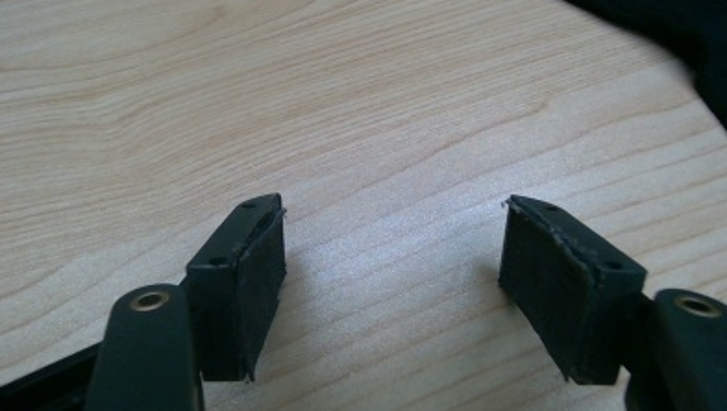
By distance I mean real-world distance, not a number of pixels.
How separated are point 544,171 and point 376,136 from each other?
0.054 m

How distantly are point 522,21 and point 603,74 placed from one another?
39 millimetres

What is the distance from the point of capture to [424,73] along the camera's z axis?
0.146 metres

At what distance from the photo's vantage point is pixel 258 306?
76 mm

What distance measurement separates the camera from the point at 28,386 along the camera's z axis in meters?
0.057

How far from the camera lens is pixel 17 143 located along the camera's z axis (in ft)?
0.418

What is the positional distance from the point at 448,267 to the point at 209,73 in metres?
0.108

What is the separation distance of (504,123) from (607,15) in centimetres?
7.8

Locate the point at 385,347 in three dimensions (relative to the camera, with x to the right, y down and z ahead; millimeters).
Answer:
(5, 35, 98)

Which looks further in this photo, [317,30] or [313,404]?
[317,30]

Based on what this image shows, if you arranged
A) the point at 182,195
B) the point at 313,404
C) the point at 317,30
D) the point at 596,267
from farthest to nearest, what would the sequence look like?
1. the point at 317,30
2. the point at 182,195
3. the point at 313,404
4. the point at 596,267

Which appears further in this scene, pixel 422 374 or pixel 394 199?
pixel 394 199

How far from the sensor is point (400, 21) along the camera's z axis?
0.161 m

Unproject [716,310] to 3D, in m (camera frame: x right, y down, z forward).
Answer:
(0.052, 0.015, 0.060)

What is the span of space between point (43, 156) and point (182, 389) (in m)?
0.117

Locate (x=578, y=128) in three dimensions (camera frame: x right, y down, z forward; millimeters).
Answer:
(71, -25, 133)

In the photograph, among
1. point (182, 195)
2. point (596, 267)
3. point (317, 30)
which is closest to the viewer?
point (596, 267)

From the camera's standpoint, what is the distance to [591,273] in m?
0.065

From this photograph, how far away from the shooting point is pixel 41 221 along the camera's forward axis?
11.4 cm

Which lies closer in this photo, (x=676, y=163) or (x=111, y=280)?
(x=111, y=280)

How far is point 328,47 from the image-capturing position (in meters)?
0.152

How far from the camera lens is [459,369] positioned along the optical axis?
0.096 m

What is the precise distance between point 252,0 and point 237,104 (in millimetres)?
59
